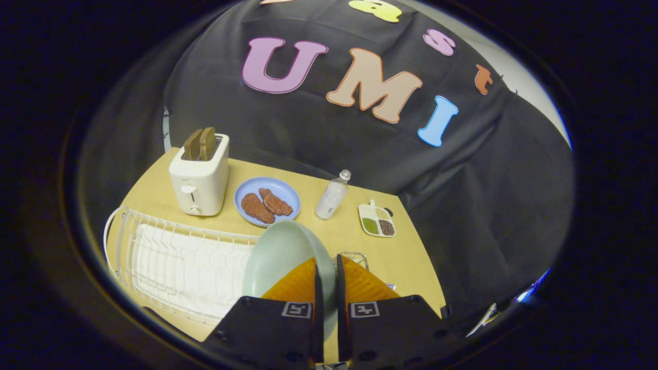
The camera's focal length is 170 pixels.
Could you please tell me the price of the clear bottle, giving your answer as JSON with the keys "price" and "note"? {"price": null, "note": "I'm sorry, but the price can't be told from the photo."}
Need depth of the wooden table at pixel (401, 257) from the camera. approx. 52.3 centimetres
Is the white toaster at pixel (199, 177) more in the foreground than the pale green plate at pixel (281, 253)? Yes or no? no
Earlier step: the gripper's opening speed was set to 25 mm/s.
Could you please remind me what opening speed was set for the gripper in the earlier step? The gripper's opening speed was set to 25 mm/s.
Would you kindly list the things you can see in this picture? I can see a toaster with bread, a blue plate with brown food on it, a clear bottle, a small divided dish, a white wire dish rack, a pale green plate, a table, a dark cloth with colorful letters, and the gripper's fingers.
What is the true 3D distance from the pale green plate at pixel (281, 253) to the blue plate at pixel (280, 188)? approx. 37.9 centimetres
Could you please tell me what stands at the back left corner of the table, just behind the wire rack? That is a white toaster with slices of bread sticking out of the top.
